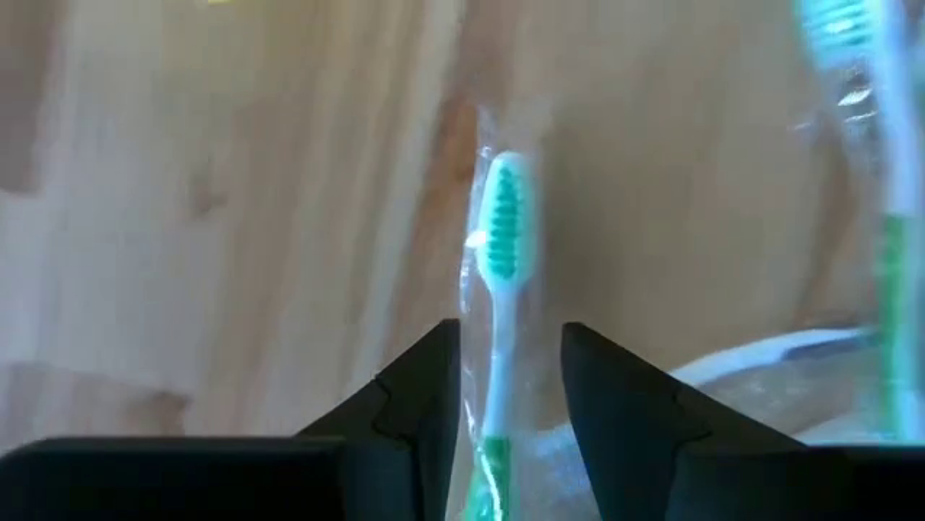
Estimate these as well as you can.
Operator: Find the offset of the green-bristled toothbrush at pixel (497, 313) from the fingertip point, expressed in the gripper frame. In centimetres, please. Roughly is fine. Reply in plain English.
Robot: Go 0 centimeters left, 0 centimeters up and 1 centimeter forward.
